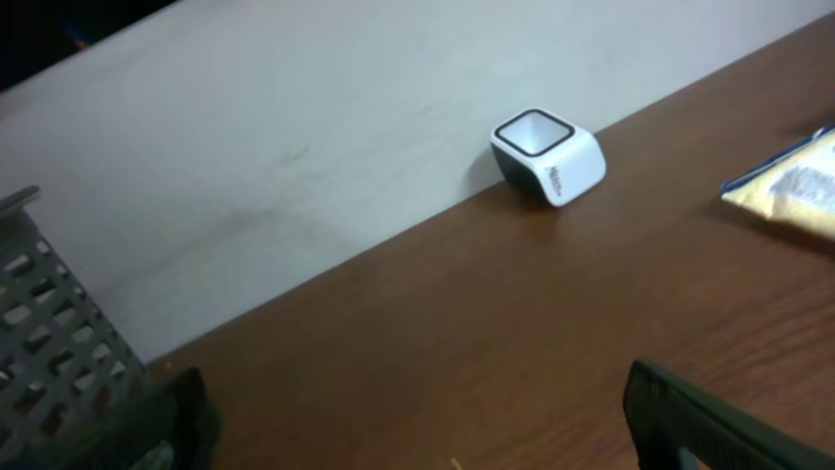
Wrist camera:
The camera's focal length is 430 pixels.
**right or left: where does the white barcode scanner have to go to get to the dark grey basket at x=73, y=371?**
left

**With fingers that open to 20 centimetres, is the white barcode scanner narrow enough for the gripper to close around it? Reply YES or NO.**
YES

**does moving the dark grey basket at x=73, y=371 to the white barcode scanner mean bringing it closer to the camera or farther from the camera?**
farther

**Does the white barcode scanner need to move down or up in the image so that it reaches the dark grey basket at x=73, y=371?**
down

